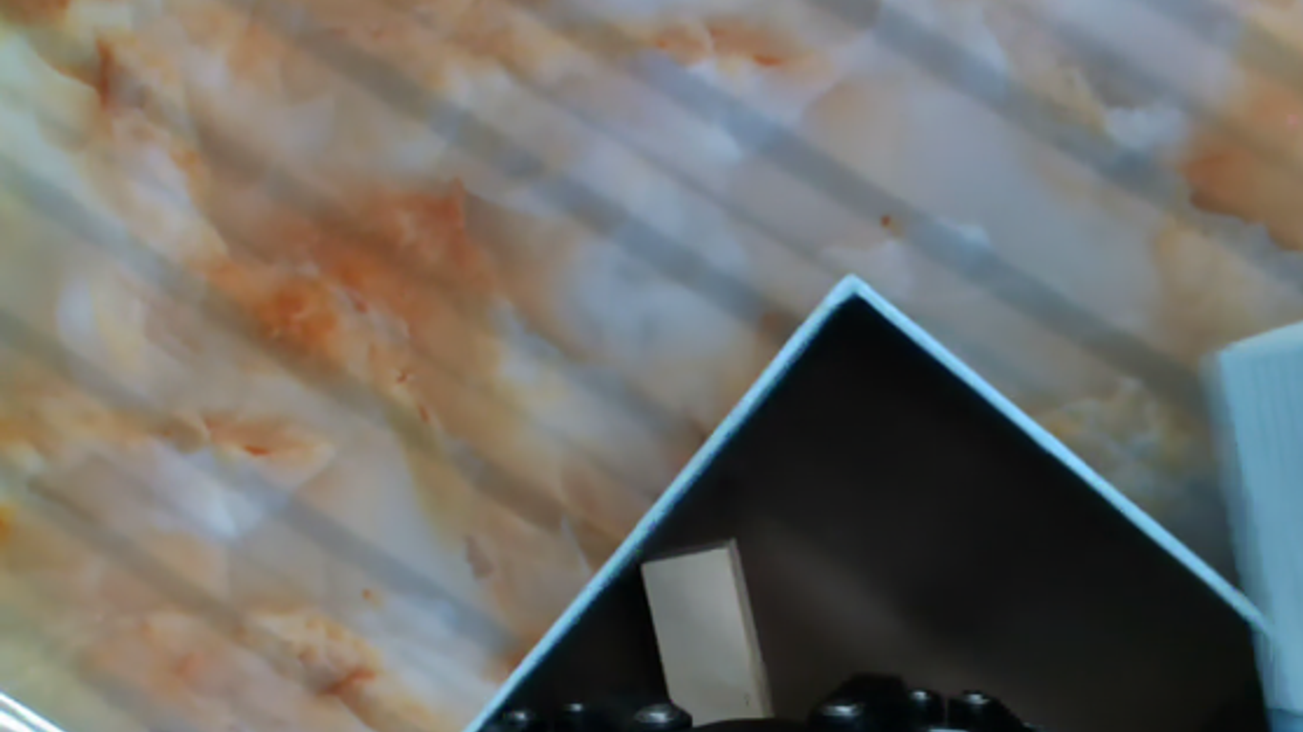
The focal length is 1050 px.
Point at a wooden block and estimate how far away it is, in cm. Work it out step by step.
Location: (693, 581)
Edge pixels: (661, 648), (754, 628)
Size in pixels = sqrt((754 - 661)^2 + (648 - 628)^2) = 95 px
Real size: about 2.4 cm
Distance = focal length * real size / size in pixels = 1050 * 2.4 / 95 = 26.5 cm
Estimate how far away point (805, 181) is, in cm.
27.8
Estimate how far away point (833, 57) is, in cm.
27.3
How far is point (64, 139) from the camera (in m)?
0.301
